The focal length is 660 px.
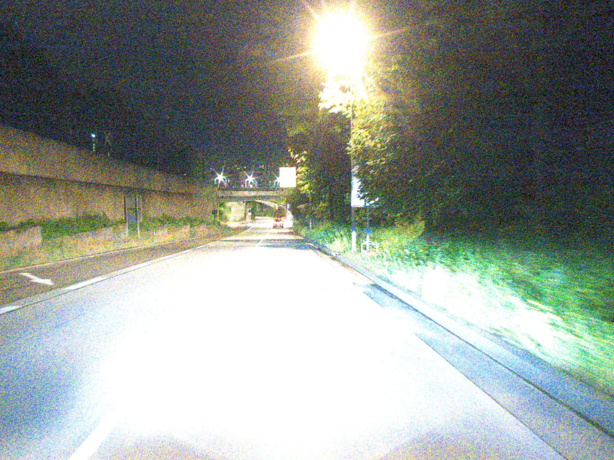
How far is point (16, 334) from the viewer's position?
8853 mm

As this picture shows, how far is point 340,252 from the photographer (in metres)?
28.7

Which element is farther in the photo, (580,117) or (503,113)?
(580,117)

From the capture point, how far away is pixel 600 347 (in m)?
5.77

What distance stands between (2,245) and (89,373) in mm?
17997

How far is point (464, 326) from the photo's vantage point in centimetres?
894

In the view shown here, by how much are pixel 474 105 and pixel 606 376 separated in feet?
33.8

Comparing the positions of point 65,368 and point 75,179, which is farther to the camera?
point 75,179

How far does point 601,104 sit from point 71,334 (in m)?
24.2

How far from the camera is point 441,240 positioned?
20.0m

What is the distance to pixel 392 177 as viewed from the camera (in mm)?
16656

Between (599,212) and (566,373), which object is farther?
(599,212)

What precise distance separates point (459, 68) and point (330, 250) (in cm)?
1888

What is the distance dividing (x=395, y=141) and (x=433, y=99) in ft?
4.62

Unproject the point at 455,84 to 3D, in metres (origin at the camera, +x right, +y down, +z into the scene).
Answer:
(3.42, -3.19, 15.11)

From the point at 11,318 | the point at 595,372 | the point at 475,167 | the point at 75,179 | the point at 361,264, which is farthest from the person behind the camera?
the point at 75,179

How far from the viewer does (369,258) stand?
878 inches

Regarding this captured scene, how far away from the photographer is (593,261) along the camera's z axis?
9834 millimetres

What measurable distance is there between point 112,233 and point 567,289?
31.8 meters

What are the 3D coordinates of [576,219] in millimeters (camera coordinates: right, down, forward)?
(5062, -184, 12468)

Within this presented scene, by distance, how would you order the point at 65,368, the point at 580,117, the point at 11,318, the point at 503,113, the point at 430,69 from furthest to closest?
the point at 580,117 > the point at 430,69 > the point at 503,113 > the point at 11,318 > the point at 65,368

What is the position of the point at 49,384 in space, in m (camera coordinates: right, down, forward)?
(-2.43, 1.40, 6.18)

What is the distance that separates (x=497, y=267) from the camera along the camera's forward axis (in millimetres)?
12604
